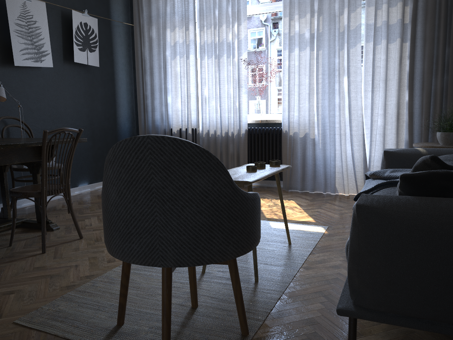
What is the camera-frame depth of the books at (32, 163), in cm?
369.7
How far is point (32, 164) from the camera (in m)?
3.69
